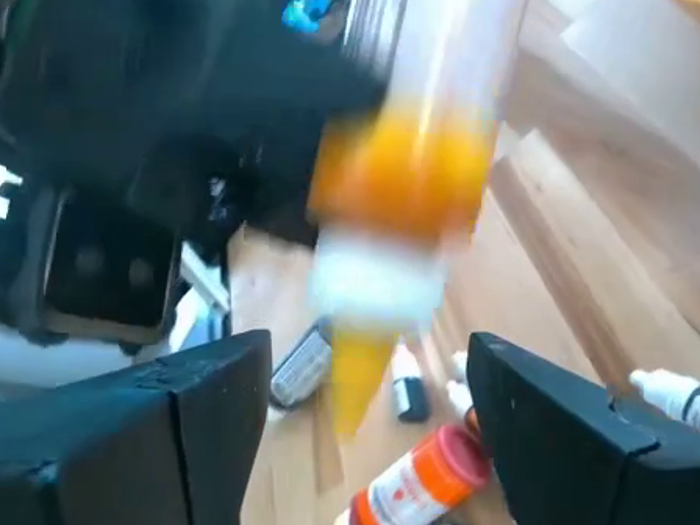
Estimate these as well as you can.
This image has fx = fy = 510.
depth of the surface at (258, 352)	9.4 centimeters
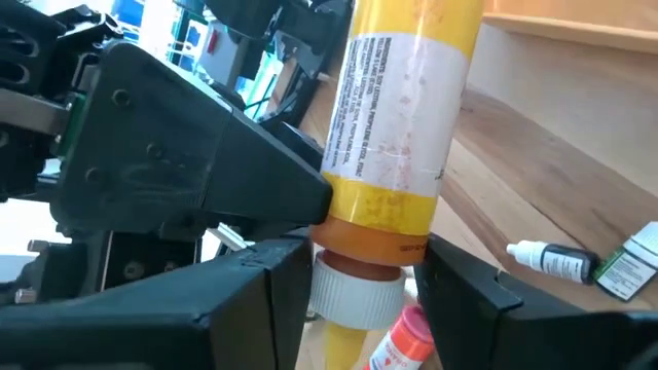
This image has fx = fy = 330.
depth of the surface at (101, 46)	10.3 centimeters
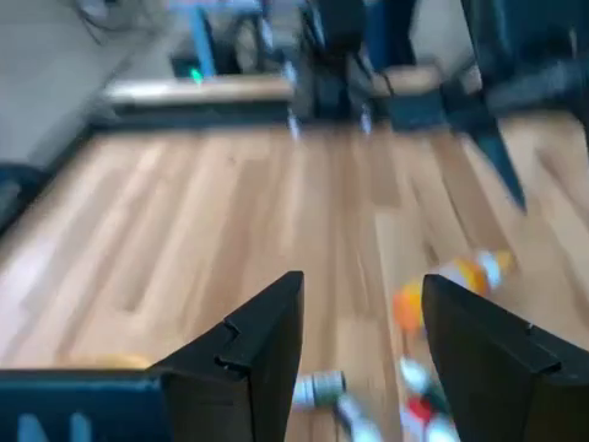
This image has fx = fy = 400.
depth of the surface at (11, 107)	281.5 centimeters
